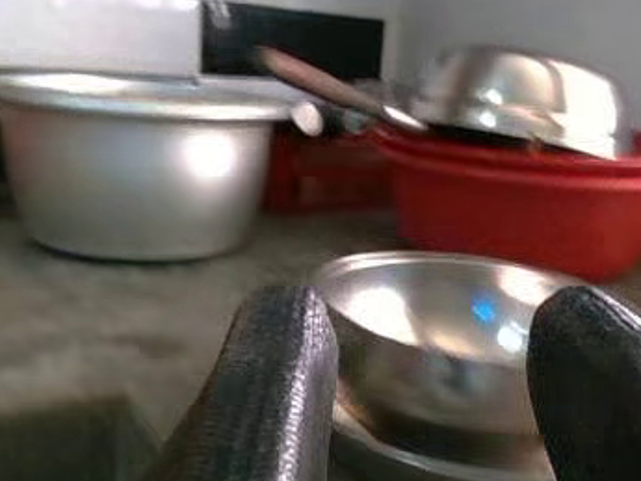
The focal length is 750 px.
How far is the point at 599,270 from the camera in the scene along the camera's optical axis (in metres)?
0.595

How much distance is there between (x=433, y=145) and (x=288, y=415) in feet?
1.708

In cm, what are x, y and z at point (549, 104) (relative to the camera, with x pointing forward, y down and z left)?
(58.5, -10.7, -18.1)

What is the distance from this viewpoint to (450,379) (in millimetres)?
269

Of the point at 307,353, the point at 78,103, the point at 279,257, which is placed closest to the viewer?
the point at 307,353

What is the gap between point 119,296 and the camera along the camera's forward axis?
50.0cm

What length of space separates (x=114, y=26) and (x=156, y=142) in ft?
1.341

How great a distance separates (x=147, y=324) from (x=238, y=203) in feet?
0.521

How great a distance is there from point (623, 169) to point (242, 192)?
0.945ft

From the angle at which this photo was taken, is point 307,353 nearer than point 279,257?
Yes

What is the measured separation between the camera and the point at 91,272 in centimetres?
54.3

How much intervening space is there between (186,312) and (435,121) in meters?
0.247

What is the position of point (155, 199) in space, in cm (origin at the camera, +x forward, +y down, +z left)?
(54.3, -2.9, 11.6)

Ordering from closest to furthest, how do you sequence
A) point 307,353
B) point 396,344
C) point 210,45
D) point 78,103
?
point 307,353 < point 396,344 < point 78,103 < point 210,45

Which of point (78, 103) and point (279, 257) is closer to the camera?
point (78, 103)

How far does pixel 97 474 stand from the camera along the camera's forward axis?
0.378m

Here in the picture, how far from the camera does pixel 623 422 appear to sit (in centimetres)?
7.1

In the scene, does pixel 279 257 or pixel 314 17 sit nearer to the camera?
pixel 279 257

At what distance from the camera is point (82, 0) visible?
850 millimetres

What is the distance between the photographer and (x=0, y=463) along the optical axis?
13.87 inches

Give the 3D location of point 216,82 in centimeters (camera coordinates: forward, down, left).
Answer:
(94.0, -19.5, 12.7)

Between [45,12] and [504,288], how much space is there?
670 millimetres

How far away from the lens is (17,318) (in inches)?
17.80
